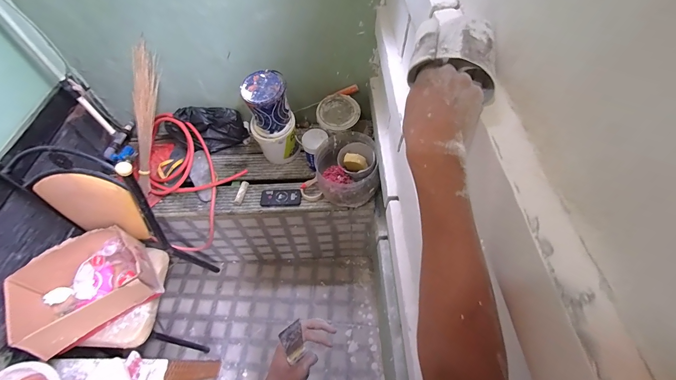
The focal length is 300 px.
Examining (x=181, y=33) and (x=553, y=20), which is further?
(x=181, y=33)

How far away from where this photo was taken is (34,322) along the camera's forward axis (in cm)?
97.3

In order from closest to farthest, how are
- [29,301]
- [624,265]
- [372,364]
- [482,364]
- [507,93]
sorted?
1. [624,265]
2. [482,364]
3. [507,93]
4. [29,301]
5. [372,364]

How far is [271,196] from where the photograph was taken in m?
1.220

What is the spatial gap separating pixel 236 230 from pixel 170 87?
646mm

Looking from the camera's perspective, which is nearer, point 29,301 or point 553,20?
point 553,20

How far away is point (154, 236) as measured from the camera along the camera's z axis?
1178 millimetres

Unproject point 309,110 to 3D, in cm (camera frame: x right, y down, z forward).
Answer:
(-13.3, -36.6, 138.1)

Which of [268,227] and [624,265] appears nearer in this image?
[624,265]

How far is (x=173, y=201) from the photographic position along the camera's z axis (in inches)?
47.66

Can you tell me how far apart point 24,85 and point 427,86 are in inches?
53.40

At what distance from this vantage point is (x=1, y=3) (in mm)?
785

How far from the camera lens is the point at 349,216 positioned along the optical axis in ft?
4.177

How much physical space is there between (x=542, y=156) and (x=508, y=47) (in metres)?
0.139

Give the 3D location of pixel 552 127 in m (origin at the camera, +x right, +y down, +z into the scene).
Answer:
(0.199, -0.058, 0.276)

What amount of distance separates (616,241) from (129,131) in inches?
61.97

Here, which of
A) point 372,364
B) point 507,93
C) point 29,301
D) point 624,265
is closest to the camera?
point 624,265

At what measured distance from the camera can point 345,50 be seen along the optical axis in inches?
44.49

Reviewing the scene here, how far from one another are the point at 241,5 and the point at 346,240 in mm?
1051

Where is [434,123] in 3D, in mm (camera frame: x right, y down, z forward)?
(94, -64, 288)

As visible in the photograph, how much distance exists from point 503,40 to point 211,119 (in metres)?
1.189

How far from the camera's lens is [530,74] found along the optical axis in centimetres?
30.5

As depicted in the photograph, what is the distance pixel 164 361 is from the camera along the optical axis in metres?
0.981
